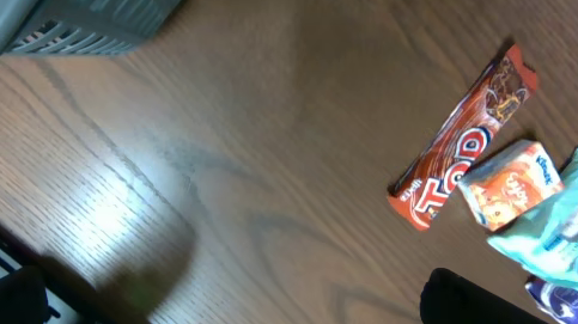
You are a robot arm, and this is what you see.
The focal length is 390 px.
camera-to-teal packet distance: 33.4 cm
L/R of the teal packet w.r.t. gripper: Right
